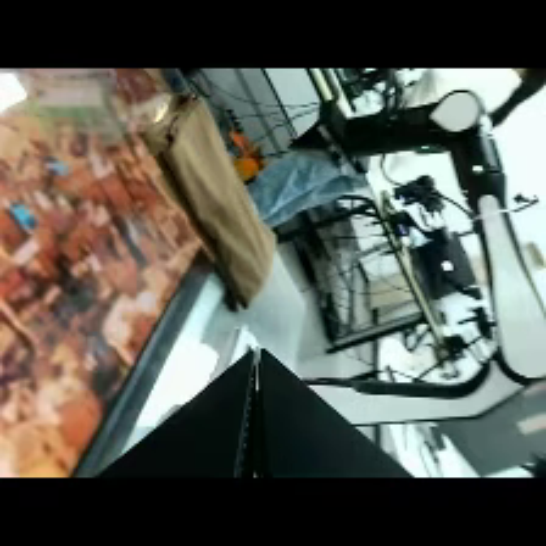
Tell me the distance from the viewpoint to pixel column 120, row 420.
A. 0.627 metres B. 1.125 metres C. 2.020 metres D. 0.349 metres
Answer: A.
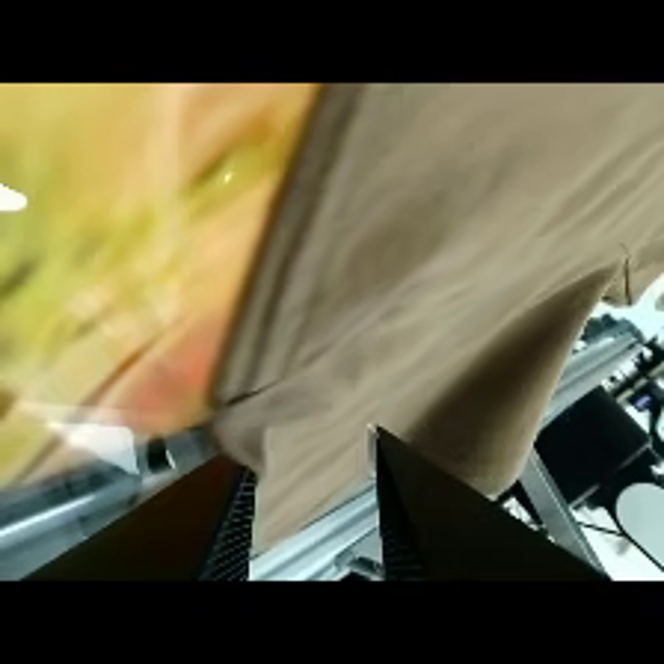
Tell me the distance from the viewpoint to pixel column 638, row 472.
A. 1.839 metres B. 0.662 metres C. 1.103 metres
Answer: B.
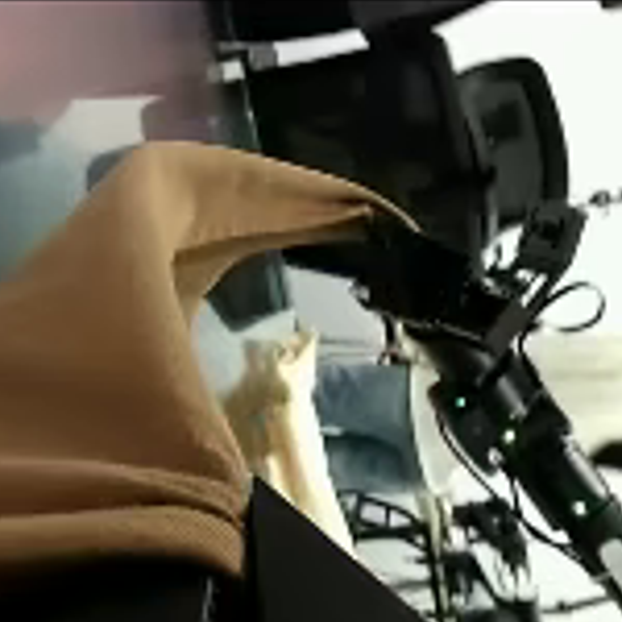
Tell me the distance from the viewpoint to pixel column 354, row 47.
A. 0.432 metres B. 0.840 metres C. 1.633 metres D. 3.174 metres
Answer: C.
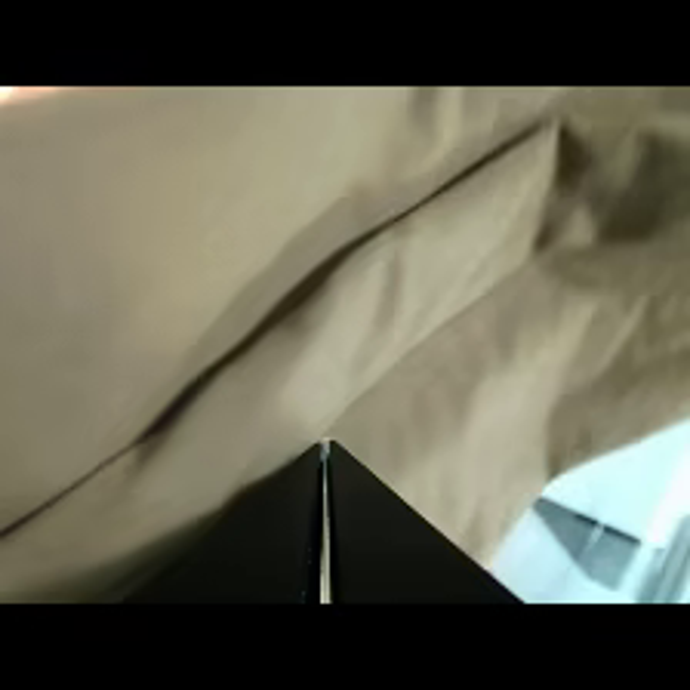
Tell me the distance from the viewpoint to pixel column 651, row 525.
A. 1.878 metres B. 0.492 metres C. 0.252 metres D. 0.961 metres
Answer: B.
